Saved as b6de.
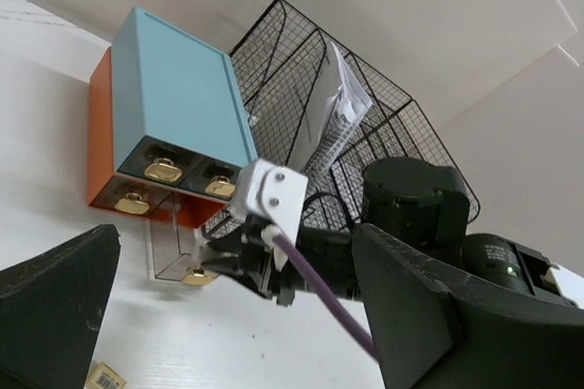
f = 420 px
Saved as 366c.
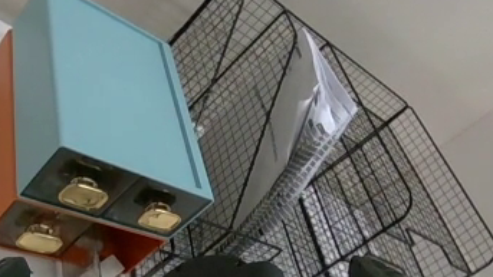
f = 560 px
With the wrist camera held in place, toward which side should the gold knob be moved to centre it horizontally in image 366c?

right

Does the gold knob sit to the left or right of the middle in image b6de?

left

